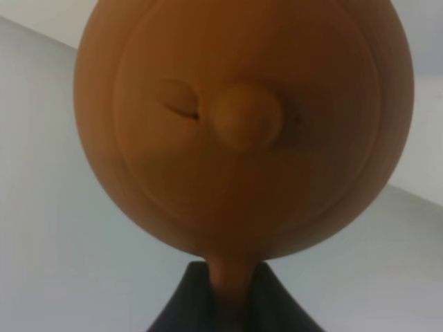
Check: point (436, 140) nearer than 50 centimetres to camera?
Yes
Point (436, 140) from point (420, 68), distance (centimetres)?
6.9
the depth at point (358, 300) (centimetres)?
34.1
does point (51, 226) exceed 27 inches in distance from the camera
No
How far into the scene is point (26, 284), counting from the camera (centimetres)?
27.6
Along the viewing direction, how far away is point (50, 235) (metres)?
0.278
